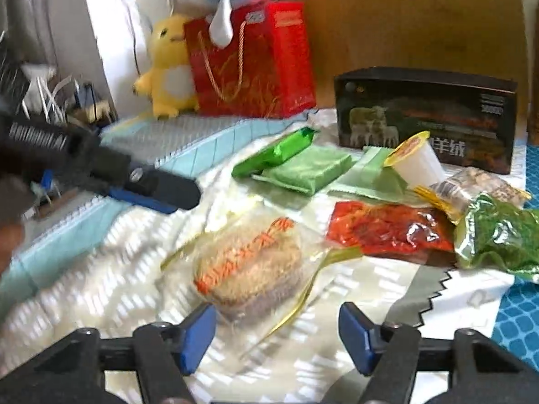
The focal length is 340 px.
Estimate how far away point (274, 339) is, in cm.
16.4
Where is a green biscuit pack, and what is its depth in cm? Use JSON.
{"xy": [280, 150], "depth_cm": 31.1}
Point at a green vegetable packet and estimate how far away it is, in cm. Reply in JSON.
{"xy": [513, 237], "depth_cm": 16.3}
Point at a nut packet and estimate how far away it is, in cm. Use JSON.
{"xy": [476, 185], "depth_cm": 21.6}
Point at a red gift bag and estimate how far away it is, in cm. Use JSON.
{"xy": [253, 59], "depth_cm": 49.8}
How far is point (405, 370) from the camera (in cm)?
6.9
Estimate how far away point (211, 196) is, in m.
0.305
